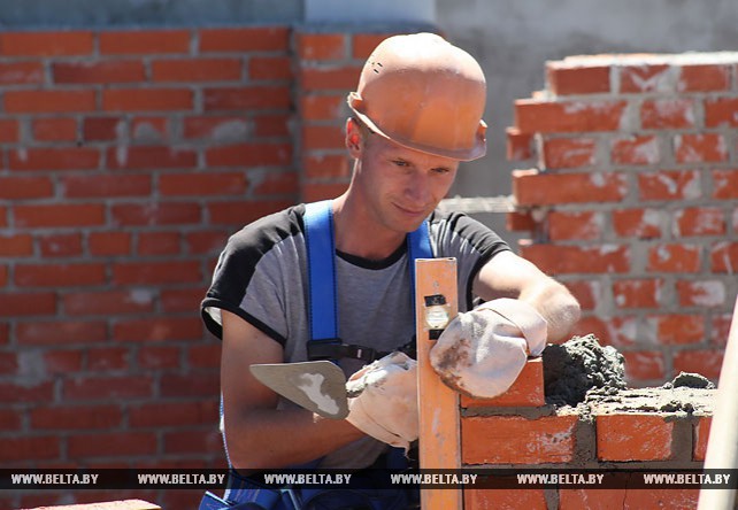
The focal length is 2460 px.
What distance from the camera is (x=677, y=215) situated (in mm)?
8578

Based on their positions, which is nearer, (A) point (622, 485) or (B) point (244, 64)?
(A) point (622, 485)

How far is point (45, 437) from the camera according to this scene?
30.5 ft

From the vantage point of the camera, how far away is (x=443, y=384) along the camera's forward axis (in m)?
4.74

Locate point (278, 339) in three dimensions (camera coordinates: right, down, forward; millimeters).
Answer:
(-220, 206, 5988)

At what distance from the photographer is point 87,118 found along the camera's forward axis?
920 centimetres

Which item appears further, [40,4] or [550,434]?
[40,4]

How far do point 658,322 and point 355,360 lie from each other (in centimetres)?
285

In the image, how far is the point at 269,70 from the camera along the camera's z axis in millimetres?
9281

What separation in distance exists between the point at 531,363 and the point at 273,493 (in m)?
0.94

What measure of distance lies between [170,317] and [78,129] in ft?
2.62

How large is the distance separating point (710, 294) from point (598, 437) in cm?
364

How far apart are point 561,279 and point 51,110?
2.06m

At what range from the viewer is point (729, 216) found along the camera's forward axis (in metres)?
8.62

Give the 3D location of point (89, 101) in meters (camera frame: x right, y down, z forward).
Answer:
(-1.05, -0.57, 9.18)

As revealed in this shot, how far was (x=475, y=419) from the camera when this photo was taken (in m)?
4.95

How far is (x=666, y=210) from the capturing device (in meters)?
8.58

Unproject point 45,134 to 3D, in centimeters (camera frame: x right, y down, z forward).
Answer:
(-121, -45, 918)

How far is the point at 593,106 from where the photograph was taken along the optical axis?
8.51m

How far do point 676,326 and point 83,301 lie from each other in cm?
226

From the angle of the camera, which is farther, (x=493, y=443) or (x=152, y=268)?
(x=152, y=268)
